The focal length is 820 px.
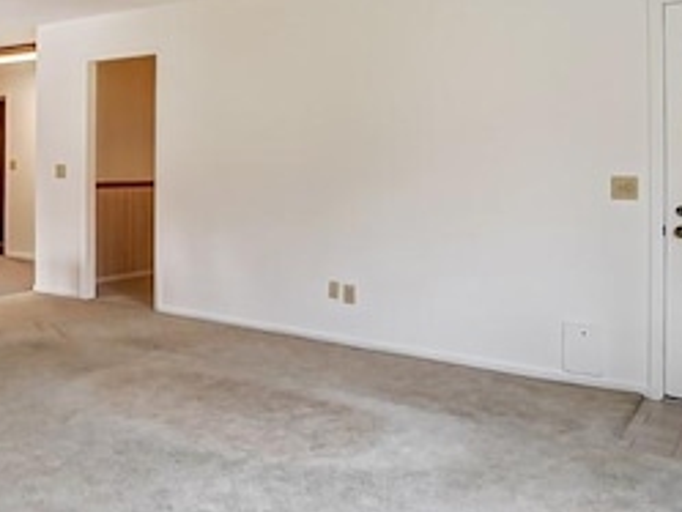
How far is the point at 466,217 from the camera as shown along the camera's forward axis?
5.23m

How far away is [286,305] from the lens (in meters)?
5.92

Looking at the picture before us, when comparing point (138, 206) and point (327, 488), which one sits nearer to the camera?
point (327, 488)

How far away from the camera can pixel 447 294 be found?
210 inches

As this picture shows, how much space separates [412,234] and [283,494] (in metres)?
2.56

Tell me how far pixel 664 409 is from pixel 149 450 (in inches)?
103

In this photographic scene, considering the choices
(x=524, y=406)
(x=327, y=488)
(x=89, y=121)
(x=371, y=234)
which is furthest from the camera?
(x=89, y=121)

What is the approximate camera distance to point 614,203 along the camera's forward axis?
487 centimetres

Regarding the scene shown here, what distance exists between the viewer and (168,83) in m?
6.23

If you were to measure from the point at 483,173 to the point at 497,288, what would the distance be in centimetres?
67

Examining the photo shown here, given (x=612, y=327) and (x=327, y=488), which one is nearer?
(x=327, y=488)

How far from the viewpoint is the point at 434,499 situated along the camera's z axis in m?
3.23

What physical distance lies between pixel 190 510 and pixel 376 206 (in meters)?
2.94

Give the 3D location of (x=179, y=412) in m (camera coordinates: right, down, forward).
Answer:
(-0.80, 0.75, 3.98)

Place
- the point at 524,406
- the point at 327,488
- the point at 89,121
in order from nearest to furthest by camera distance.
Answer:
1. the point at 327,488
2. the point at 524,406
3. the point at 89,121

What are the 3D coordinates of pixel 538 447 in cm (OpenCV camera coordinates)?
(77, 78, 391)

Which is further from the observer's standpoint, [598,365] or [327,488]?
[598,365]

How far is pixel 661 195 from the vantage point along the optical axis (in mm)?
4775

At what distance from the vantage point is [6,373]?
441 cm

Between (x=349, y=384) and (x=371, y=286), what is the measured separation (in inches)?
40.2

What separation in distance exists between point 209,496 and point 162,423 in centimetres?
84

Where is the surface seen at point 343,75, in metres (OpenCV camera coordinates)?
(-0.01, -1.21, 5.50)

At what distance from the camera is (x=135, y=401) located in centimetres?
410
